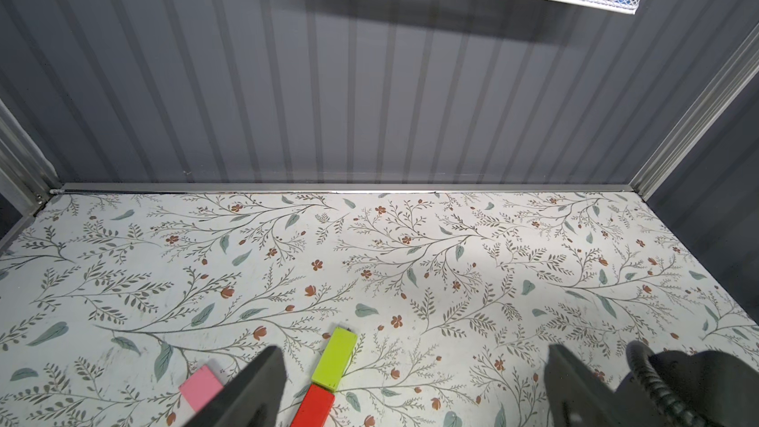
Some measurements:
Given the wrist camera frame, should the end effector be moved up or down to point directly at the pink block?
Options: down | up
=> down
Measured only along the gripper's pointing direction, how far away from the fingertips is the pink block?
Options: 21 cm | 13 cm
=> 13 cm
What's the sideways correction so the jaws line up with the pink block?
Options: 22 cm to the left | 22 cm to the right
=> 22 cm to the left
